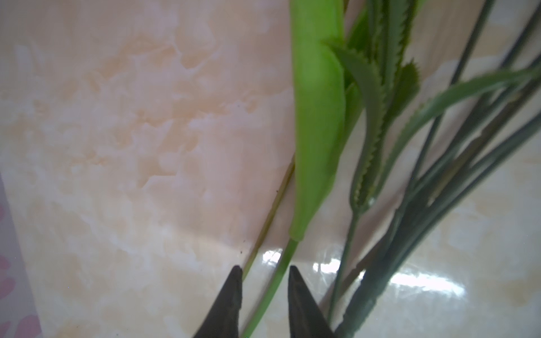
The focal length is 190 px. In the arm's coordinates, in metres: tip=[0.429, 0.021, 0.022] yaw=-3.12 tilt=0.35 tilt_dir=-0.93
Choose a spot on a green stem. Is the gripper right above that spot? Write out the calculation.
Green stem: at (288, 252)
Going straight down, the gripper lands at: (266, 260)
Error right in the picture ≈ 0.012 m
Error up in the picture ≈ 0.008 m
Picture right, in the arm's axes = (cos(yaw), sin(yaw)) = (cos(-3.12), sin(-3.12)) = (-1.000, -0.022)
Picture up, in the arm's axes = (-sin(yaw), cos(yaw)) = (0.022, -1.000)
Move = error right × picture right + error up × picture up = 0.012 × (-1.000, -0.022) + 0.008 × (0.022, -1.000) = (-0.012, -0.008) m
Goal = tip + move = (0.429, 0.021) + (-0.012, -0.008) = (0.417, 0.013) m
Distance to move = √((-0.012)² + (-0.008)²) = 0.014 m
Lined up (within 0.02 m)? 0.014 < 0.02, so yes
